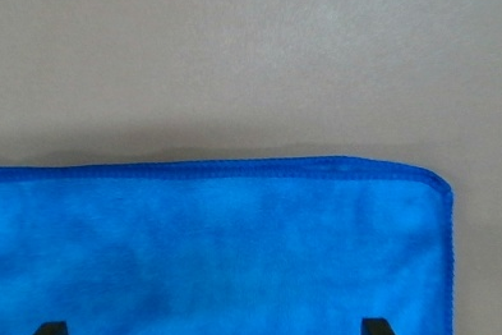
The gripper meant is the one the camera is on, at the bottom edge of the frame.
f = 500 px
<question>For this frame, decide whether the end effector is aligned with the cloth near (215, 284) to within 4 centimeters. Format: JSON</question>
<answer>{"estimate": true}</answer>
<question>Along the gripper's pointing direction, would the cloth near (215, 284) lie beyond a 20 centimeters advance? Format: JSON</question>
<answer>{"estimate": false}</answer>
